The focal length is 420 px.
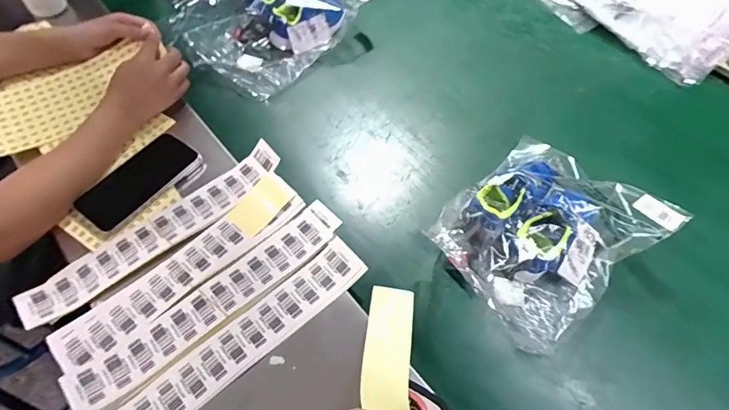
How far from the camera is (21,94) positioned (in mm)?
638

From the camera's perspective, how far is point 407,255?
1.855 ft

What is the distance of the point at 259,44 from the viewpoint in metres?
0.754

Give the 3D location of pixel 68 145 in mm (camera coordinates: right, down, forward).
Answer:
(-380, -76, 541)

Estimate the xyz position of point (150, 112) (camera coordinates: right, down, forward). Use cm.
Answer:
(-31.2, -13.5, 61.4)

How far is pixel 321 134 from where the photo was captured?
668 millimetres

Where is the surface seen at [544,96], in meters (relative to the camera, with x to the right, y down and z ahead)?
(0.319, -0.192, 0.748)

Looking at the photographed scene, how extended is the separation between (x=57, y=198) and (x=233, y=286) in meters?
0.267

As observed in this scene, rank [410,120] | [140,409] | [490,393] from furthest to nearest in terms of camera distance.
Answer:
[410,120] > [490,393] > [140,409]

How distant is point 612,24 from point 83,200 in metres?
0.936

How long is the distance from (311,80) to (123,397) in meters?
0.534

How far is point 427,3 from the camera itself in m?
0.819

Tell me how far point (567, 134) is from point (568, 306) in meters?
0.322

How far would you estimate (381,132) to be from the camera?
0.672 meters

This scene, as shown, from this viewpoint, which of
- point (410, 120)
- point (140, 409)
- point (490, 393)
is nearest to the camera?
point (140, 409)

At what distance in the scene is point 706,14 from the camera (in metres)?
0.758

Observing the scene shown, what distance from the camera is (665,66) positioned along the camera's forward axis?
0.753 metres

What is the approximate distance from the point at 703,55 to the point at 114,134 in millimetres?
979

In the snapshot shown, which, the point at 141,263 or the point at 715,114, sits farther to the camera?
the point at 715,114

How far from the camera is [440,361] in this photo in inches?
19.89

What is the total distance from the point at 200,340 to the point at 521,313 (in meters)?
0.379

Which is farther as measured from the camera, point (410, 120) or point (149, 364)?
point (410, 120)

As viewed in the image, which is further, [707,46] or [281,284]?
[707,46]
